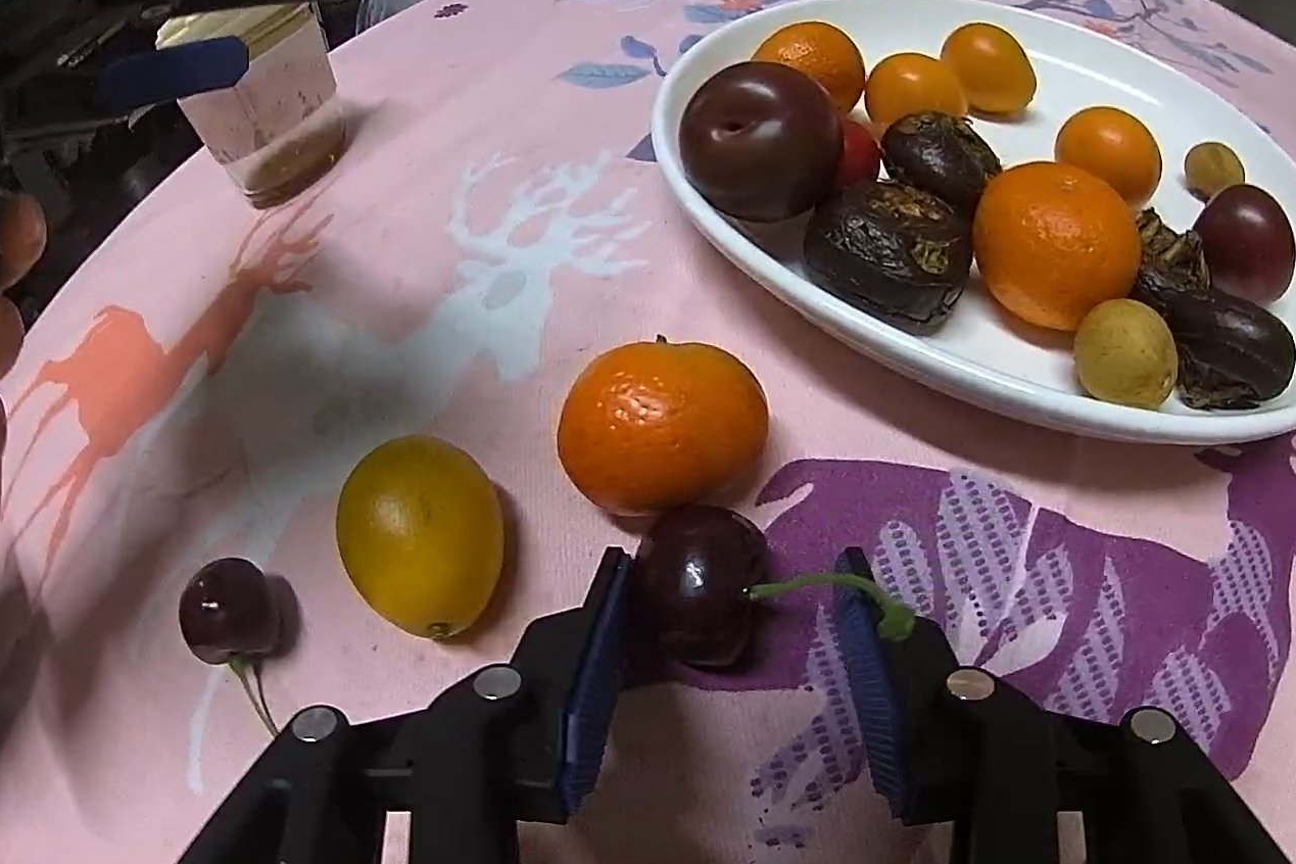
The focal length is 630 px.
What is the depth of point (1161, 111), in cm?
21.4
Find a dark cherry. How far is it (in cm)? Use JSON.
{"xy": [701, 561], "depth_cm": 10.9}
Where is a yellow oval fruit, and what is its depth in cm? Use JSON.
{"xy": [417, 511], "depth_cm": 10.6}
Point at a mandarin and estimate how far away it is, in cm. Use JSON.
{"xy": [1058, 243], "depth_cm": 13.0}
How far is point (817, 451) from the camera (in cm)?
14.3
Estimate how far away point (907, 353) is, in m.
0.115
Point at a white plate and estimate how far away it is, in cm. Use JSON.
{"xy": [1018, 386], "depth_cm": 10.8}
